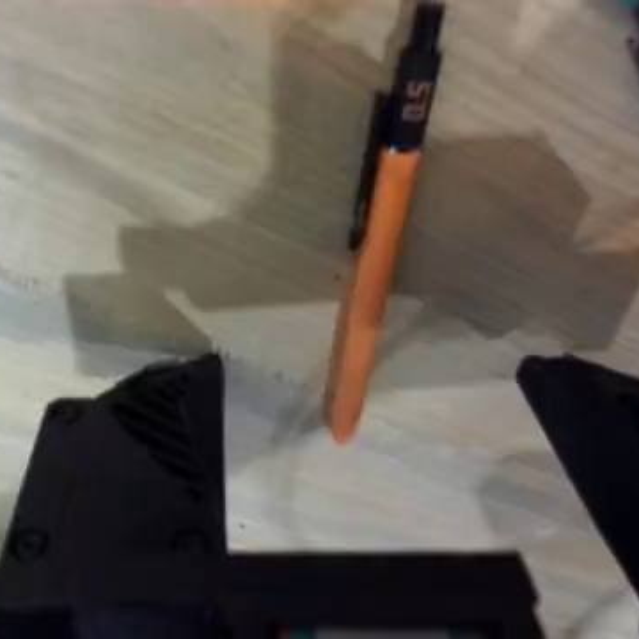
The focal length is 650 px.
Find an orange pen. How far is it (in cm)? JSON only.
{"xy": [400, 118], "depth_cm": 15.7}
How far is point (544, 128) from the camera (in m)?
0.172
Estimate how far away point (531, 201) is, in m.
0.186
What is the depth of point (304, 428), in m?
0.238
